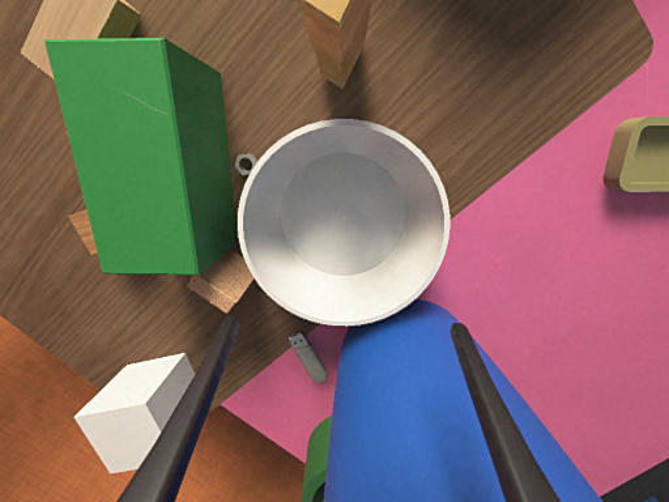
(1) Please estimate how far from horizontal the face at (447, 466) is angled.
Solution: 89°.
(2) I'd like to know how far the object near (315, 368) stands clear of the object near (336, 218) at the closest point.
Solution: 4.6 cm.
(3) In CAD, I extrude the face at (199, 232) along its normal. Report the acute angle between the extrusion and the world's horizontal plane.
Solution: 1°.
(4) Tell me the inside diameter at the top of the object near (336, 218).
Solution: 11.2 cm.
